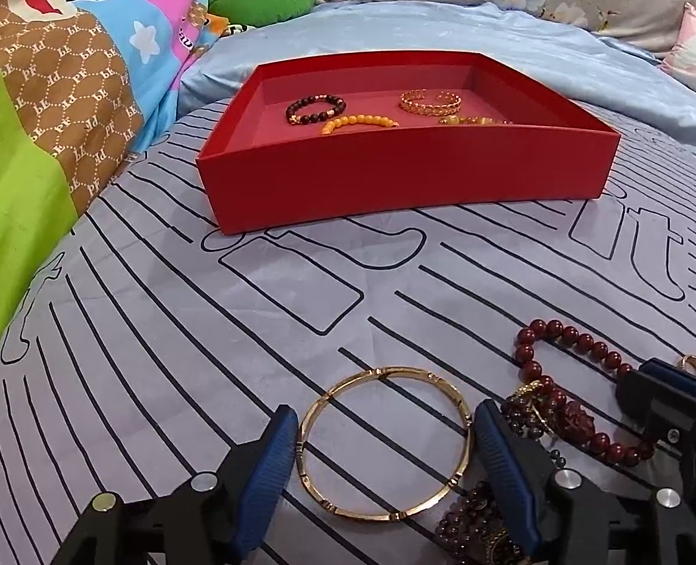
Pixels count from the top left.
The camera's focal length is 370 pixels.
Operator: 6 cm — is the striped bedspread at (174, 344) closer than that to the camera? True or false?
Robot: false
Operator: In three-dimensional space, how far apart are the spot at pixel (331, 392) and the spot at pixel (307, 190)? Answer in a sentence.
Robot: The straight-line distance between the spot at pixel (331, 392) and the spot at pixel (307, 190) is 10.3 cm.
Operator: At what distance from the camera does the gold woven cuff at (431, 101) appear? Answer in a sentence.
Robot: From where the picture was taken, the gold woven cuff at (431, 101) is about 33.0 cm away.
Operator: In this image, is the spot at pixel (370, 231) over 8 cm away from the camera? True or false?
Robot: true
